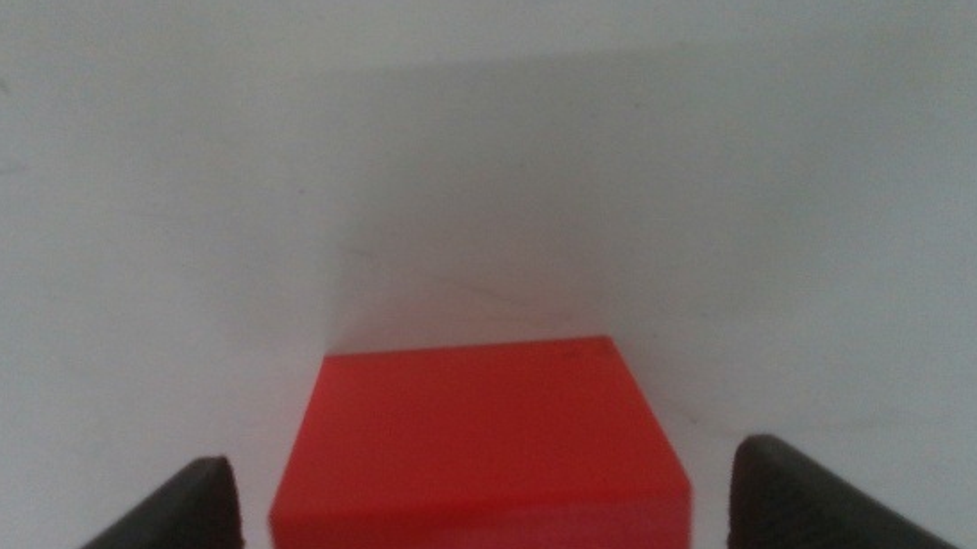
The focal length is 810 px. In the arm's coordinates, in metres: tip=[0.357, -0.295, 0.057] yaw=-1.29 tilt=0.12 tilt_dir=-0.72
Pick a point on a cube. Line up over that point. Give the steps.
Cube: pixel (481, 474)
Going straight down, the gripper lands at: (494, 515)
Offset right in the picture ≈ -0.002 m
Offset up in the picture ≈ 0.013 m
Picture right, in the arm's axes = (cos(yaw), sin(yaw)) = (cos(-1.29), sin(-1.29)) = (0.277, -0.961)
Picture up, in the arm's axes = (-sin(yaw), cos(yaw)) = (0.961, 0.277)
Move = offset right × picture right + offset up × picture up = -0.002 × (0.277, -0.961) + 0.013 × (0.961, 0.277) = (0.012, 0.006) m
Goal = tip + move = (0.357, -0.295) + (0.012, 0.006) = (0.369, -0.289) m
Length of the move = √(0.012² + 0.006²) = 0.013 m
Lined up to begin with (within 0.02 m)? 0.013 < 0.02, so yes
